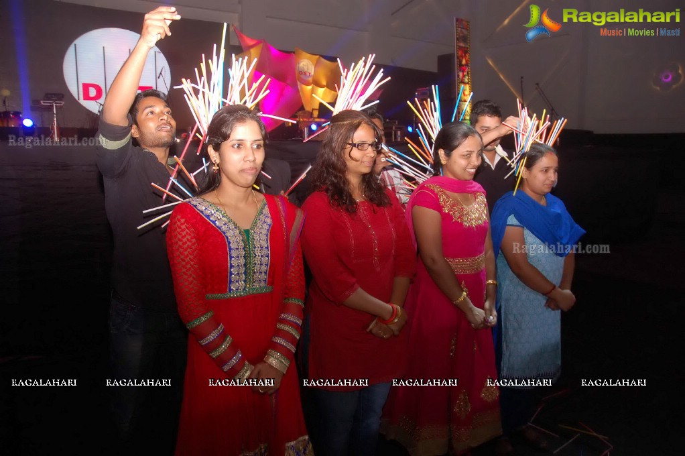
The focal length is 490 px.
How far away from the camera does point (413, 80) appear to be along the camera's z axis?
8.77m

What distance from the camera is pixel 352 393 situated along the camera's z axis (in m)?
1.83

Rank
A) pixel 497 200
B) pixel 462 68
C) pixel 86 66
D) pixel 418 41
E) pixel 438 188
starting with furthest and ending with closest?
pixel 418 41
pixel 462 68
pixel 86 66
pixel 497 200
pixel 438 188

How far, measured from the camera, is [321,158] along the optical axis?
1.91 metres

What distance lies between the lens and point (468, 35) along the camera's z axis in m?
8.30

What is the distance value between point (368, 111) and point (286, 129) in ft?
10.6

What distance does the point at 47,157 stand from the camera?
3.17 metres

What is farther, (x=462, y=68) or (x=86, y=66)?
(x=462, y=68)

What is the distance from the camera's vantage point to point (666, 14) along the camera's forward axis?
29.4 ft

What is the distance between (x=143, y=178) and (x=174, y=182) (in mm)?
116

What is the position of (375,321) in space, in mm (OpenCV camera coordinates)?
(125, 353, 1839)

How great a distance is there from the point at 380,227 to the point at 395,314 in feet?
1.11

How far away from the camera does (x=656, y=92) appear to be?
920 cm

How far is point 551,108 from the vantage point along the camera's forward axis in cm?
1029

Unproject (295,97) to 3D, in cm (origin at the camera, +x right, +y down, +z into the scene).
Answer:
(-60, -166, 618)

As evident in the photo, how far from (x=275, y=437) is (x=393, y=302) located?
0.67 m

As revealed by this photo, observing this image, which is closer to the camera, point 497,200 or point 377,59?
point 497,200

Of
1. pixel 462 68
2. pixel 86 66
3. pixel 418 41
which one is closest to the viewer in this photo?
pixel 86 66

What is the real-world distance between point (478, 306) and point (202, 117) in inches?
55.8

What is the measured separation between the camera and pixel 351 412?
1.84 metres

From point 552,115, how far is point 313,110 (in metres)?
6.33

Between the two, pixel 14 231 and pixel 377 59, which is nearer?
pixel 14 231

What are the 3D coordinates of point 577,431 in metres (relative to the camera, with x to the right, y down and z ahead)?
(1.20, 1.04, 2.49)
